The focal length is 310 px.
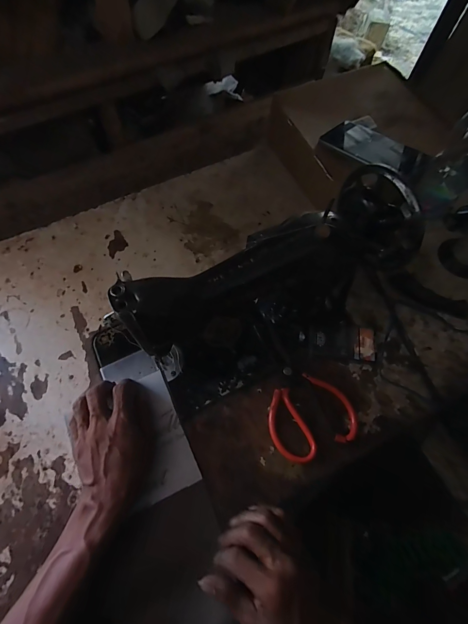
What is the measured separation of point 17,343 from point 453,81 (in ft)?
3.194

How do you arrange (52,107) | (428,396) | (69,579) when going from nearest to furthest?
1. (69,579)
2. (428,396)
3. (52,107)

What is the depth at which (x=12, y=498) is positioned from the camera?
389 mm

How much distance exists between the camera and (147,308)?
0.322 meters

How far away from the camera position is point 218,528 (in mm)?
372

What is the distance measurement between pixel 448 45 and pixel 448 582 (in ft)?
3.811

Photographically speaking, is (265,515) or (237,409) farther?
(237,409)

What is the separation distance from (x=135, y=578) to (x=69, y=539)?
0.276 ft

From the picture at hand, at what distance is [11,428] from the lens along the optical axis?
0.425 meters

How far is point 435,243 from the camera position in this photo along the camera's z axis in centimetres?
55.8

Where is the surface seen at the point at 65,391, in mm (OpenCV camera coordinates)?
(-241, 113, 447)

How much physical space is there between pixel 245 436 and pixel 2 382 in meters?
0.358

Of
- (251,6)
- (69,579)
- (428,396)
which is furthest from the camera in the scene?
(251,6)

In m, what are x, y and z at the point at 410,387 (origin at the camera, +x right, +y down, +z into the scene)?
(0.251, 0.107, 0.445)

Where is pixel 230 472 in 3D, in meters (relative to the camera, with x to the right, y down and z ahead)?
(-0.005, 0.206, 0.400)

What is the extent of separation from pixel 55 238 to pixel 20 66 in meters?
0.292

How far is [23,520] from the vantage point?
14.97 inches

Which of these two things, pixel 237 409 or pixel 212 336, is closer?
pixel 237 409

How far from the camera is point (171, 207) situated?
0.585m

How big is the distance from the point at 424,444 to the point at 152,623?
0.454 metres

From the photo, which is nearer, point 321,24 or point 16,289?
point 16,289

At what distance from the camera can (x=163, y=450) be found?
41.3 cm

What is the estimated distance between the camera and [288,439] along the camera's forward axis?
0.422 metres
